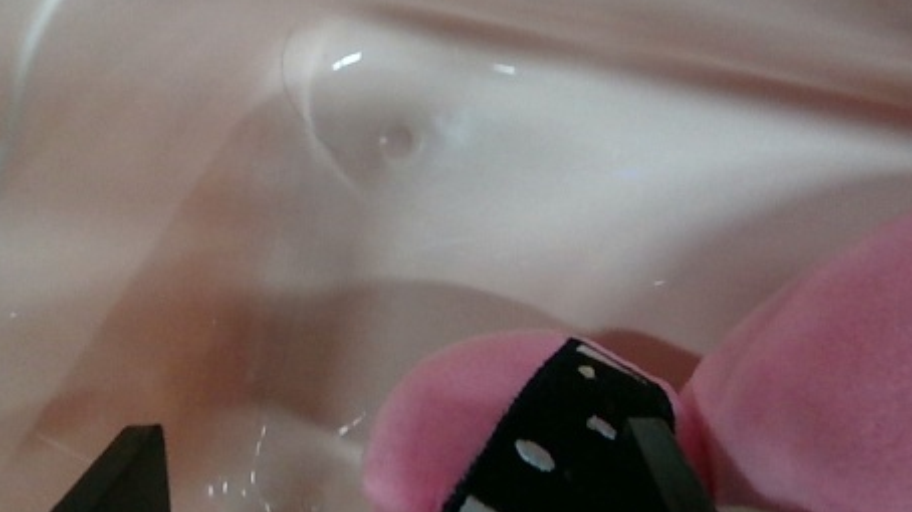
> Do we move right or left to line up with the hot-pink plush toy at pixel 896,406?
Right
